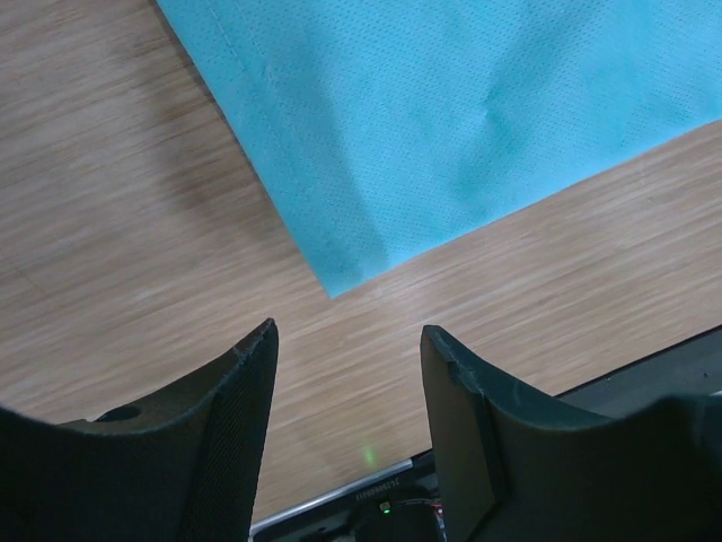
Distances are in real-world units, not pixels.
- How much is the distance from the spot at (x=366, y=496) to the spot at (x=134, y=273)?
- Roughly 24.4 centimetres in a straight line.
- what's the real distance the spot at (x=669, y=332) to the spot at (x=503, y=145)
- About 23.1 centimetres apart.
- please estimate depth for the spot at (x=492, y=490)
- Its depth is about 7.2 centimetres.
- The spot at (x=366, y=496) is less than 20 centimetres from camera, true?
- Nope
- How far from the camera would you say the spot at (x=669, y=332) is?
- It's roughly 30.4 centimetres from the lens.
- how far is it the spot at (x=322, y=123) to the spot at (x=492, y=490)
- It's about 11.3 centimetres.
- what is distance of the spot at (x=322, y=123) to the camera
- Close to 14.1 centimetres.
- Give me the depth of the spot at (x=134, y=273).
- About 15.7 centimetres.
